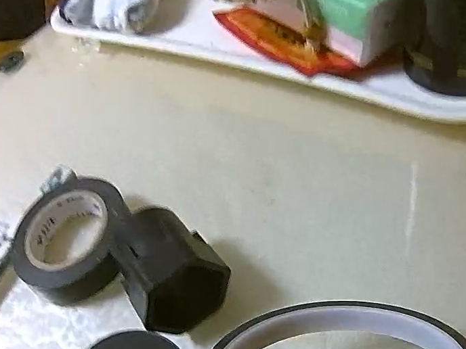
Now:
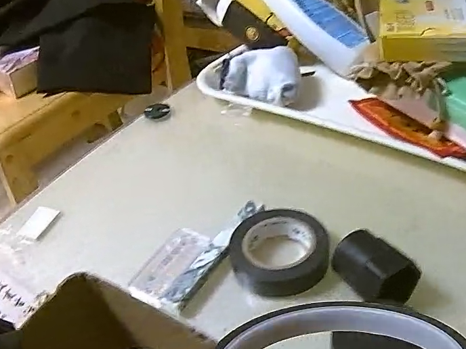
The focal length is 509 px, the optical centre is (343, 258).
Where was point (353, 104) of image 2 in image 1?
[219, 17]
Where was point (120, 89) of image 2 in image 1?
[10, 35]
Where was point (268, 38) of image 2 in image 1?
out of view
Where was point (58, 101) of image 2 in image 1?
out of view
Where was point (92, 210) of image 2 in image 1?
out of view
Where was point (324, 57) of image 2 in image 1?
out of view
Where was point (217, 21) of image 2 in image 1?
out of view
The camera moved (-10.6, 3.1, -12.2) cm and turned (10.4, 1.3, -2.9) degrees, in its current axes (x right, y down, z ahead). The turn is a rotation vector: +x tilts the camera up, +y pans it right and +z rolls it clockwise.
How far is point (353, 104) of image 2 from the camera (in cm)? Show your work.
Same point in image 1: (219, 17)
Lens distortion: too large to triangulate
Estimated depth ≈ 50.1 cm
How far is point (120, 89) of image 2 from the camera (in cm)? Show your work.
Same point in image 1: (10, 35)
Lens distortion: too large to triangulate
Estimated depth ≈ 66.8 cm
